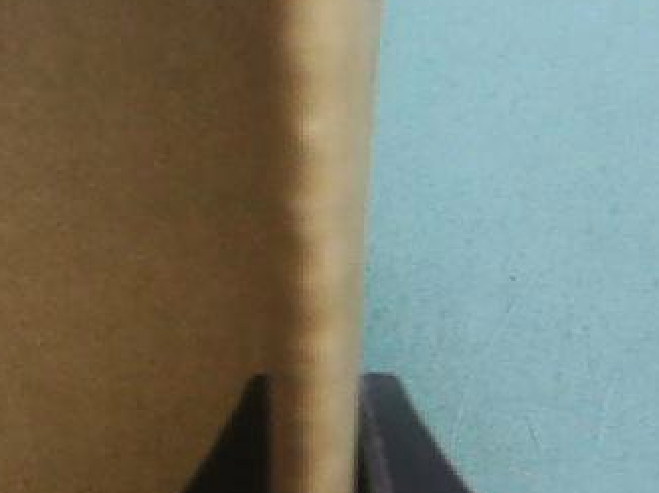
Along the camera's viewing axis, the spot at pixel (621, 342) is 37.0 centimeters out.
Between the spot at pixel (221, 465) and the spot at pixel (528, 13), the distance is 34.6 centimeters.
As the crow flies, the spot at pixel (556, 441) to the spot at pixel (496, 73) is 14.5 centimeters.
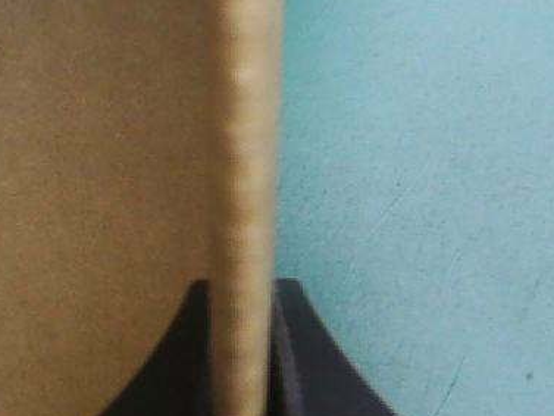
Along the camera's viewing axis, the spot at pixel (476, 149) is 42.0 centimeters out.
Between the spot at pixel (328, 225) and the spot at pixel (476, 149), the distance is 9.5 centimeters.
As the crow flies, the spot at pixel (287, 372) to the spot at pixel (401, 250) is 32.2 centimeters.
